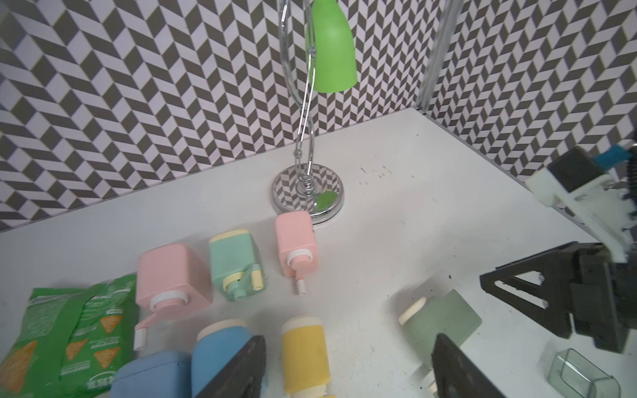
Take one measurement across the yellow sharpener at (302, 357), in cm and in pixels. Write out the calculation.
Real size ≈ 4.7 cm
Edges: (282, 358), (327, 356)
Size in pixels = √((327 − 282)² + (358 − 356)²) = 45 px
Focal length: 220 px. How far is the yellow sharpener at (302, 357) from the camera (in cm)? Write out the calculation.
Distance from the camera = focal length × real size ÷ size in pixels = 220 × 4.7 ÷ 45 = 23.0 cm
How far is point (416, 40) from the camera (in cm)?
58.2
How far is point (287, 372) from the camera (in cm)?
22.8
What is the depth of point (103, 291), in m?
0.293
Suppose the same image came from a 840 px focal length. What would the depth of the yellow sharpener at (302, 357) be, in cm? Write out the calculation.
Distance from the camera = focal length × real size ÷ size in pixels = 840 × 4.7 ÷ 45 = 87.7 cm
